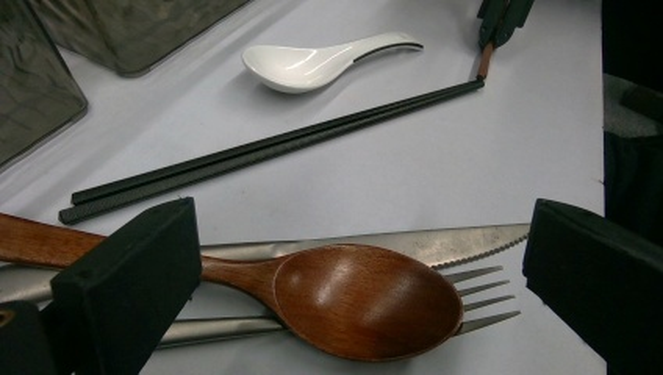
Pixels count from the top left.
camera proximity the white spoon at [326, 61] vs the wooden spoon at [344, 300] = the wooden spoon
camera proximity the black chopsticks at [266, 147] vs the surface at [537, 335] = the surface at [537, 335]
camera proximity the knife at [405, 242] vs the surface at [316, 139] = the knife at [405, 242]
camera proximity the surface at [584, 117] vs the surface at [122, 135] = the surface at [122, 135]
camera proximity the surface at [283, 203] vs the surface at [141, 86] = the surface at [283, 203]
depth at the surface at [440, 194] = 17.1 centimetres
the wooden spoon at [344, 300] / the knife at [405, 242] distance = 4.4 centimetres
